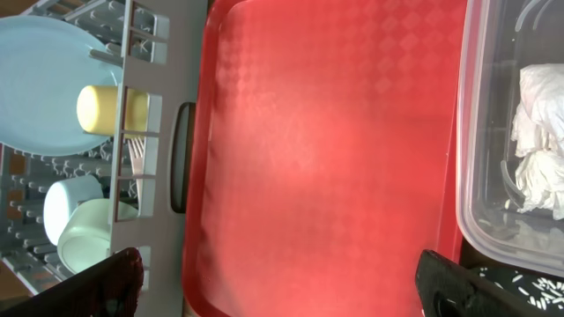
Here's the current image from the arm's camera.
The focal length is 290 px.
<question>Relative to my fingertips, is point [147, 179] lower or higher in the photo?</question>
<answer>higher</answer>
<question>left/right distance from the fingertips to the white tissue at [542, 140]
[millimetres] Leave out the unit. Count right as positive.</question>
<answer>153</answer>
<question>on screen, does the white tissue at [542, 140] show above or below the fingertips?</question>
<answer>above</answer>
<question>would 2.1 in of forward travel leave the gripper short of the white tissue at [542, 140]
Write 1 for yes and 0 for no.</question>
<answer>1</answer>
